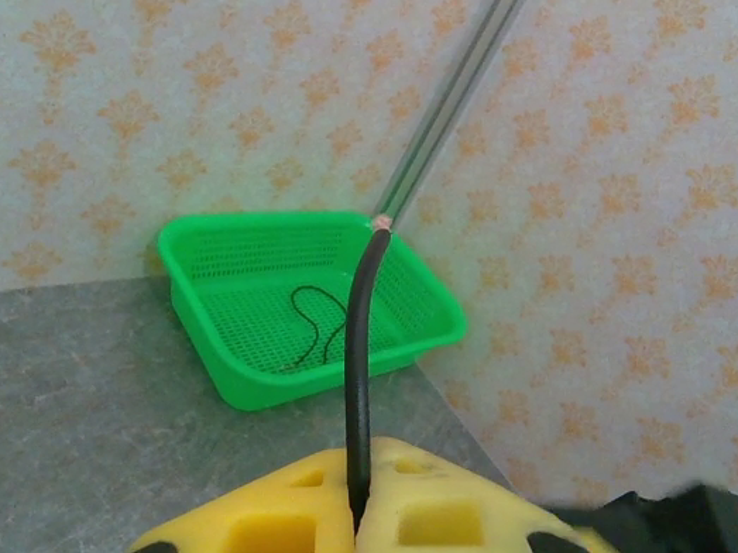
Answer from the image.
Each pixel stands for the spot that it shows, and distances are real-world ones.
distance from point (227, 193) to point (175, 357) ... 21.1 cm.
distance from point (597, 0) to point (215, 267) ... 56.4 cm.
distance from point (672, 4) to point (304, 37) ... 39.2 cm.
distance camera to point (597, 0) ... 63.3 cm.
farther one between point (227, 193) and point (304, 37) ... Point (227, 193).
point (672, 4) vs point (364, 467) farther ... Point (672, 4).
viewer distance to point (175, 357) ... 62.7 cm.
